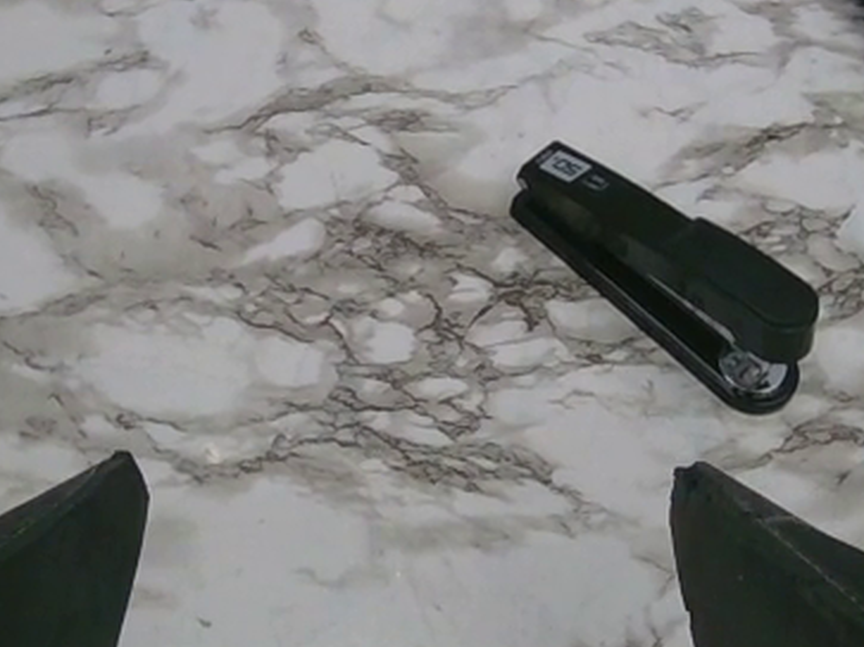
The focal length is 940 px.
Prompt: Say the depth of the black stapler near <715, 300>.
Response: 36.6cm

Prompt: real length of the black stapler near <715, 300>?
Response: 14.5cm

